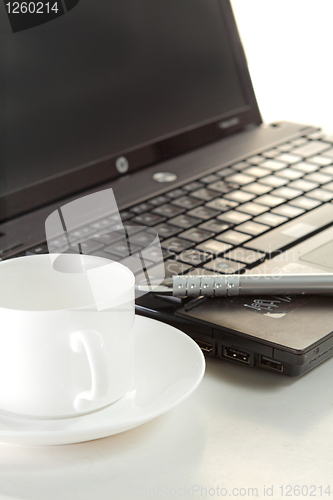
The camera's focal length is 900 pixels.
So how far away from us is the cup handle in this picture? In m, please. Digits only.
0.426
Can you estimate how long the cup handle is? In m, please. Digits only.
0.036
